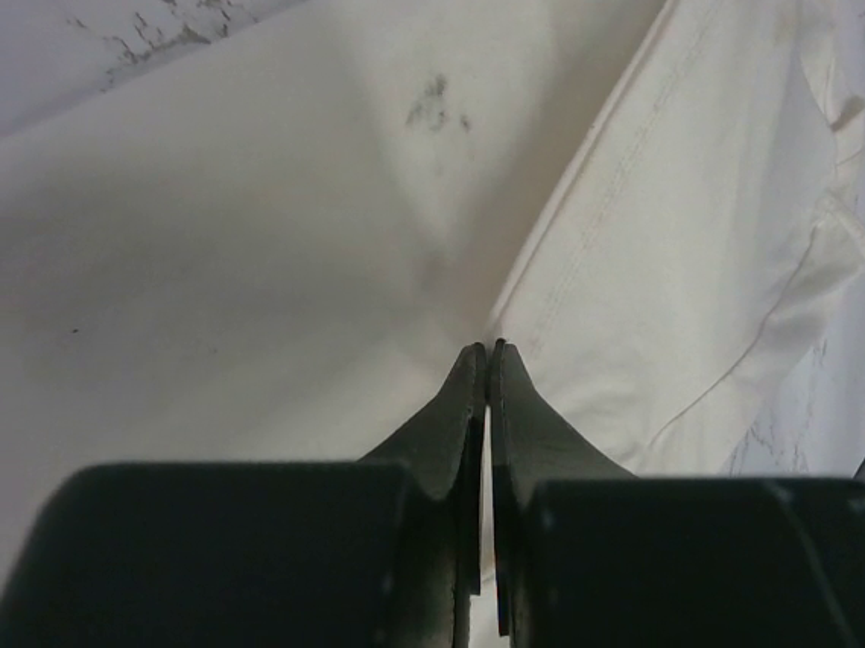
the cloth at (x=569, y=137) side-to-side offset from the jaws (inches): right: 1
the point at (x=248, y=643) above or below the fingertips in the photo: below
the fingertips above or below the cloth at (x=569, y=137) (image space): below
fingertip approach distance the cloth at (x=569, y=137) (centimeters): 8
